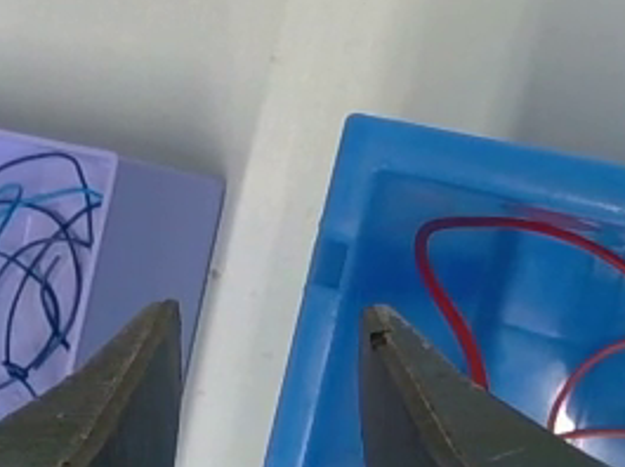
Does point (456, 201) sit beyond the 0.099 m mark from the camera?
Yes.

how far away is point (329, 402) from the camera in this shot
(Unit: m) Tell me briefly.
0.227 m, roughly.

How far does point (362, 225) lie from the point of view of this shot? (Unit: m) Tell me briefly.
0.219 m from the camera.

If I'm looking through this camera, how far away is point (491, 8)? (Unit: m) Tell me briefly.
0.321 m or so.

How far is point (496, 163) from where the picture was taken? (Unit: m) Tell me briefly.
Its depth is about 0.204 m.

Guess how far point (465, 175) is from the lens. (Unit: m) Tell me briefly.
0.207 m.

